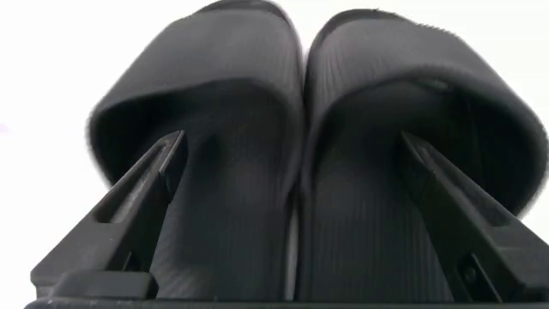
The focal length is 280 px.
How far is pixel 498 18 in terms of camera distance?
222 mm

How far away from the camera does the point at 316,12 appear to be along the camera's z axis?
24.3 centimetres

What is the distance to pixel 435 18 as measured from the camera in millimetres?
230

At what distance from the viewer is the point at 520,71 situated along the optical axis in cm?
23.5
